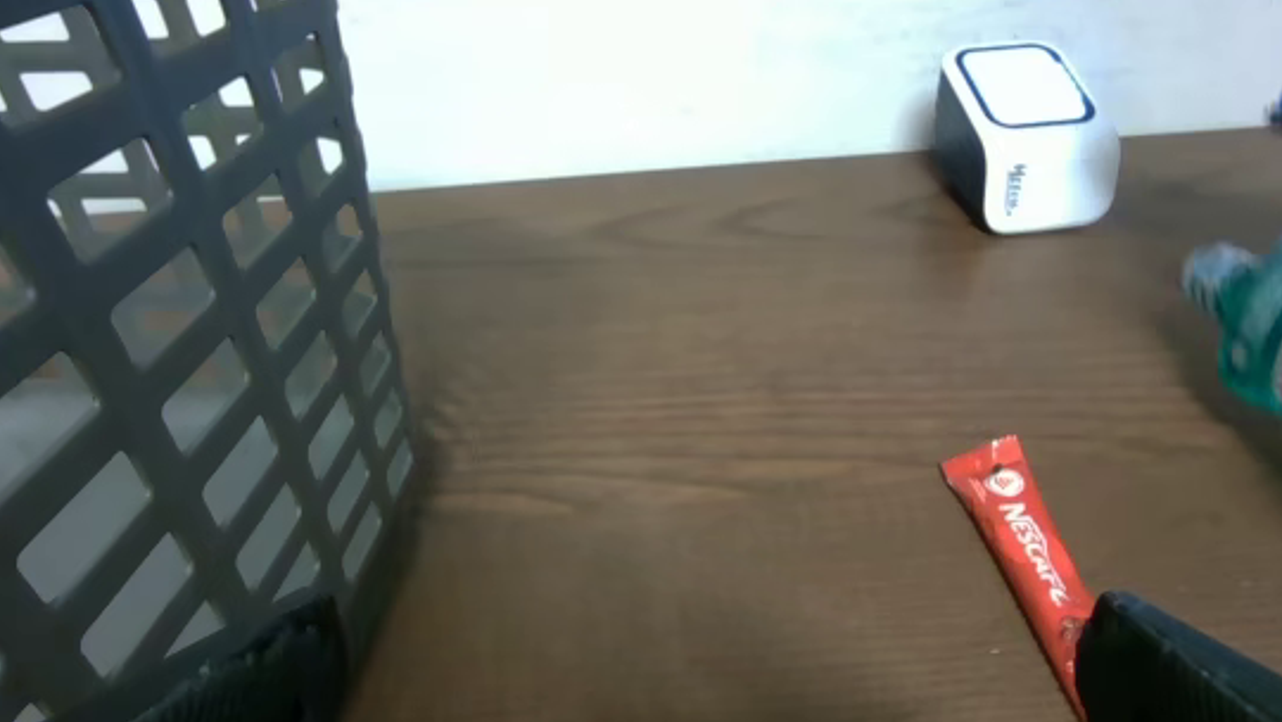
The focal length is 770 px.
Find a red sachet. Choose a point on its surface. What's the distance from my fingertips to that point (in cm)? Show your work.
Where the fingertips would meet: pixel (697, 632), depth ≈ 9.5 cm
Red sachet: pixel (988, 476), depth ≈ 31.3 cm
Ahead = object depth − fingertip depth = 31.3 − 9.5 = 21.8 cm
Right of the fingertips ≈ 11.6 cm
Down from the fingertips ≈ 1.4 cm
Distance = √(ahead² + right² + down²) = √(21.8² + 11.6² + 1.4²) = 24.7 cm
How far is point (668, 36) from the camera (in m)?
0.540
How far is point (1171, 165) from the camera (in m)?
0.571
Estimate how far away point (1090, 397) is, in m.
0.370
